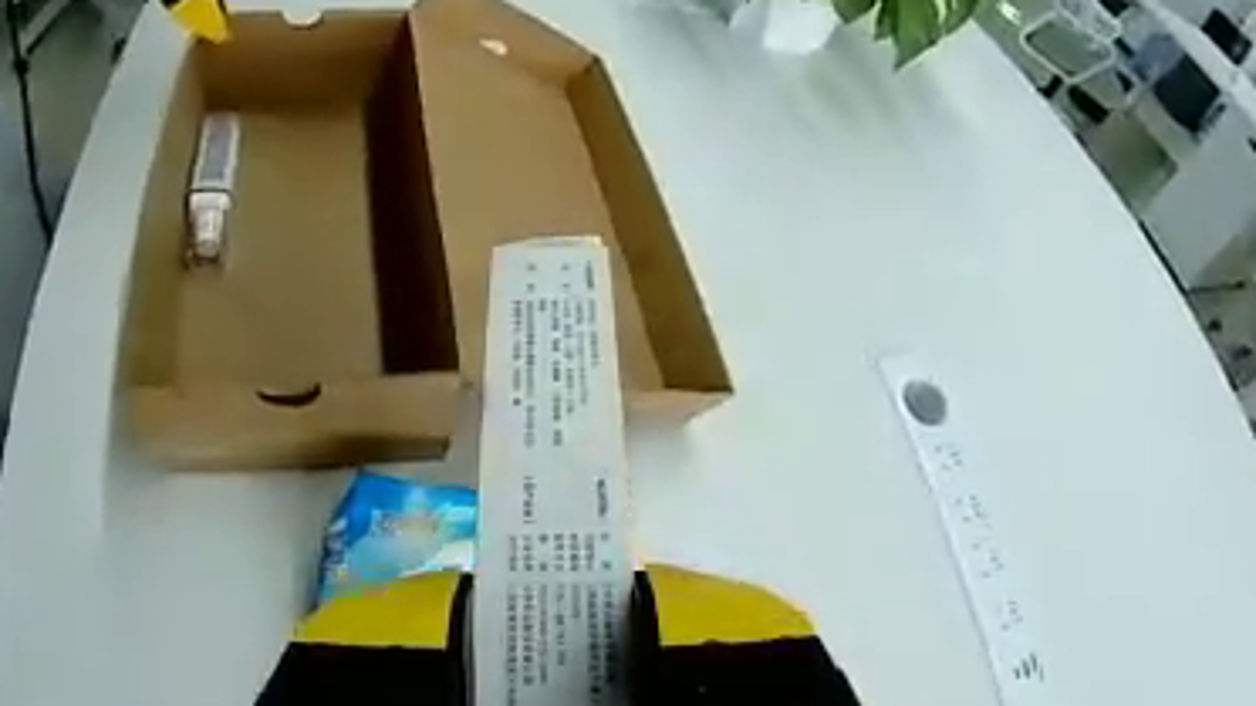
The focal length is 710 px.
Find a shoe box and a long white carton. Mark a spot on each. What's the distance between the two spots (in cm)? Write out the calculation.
Shoe box: at (386, 224), depth ≈ 45.9 cm
Long white carton: at (552, 498), depth ≈ 12.1 cm
Offset across the image ≈ 12.8 cm
Depth offset = 45.9 - 12.1 = 33.8 cm
Total distance = √(offset across the image² + depth offset²) = √(12.8² + 33.8²) = 36.1 cm
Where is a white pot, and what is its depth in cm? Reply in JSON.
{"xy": [788, 21], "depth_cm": 70.5}
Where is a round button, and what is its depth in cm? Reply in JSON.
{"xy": [923, 403], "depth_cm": 46.1}
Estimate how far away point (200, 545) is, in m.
0.306
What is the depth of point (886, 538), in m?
0.386
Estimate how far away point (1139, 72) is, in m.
3.190
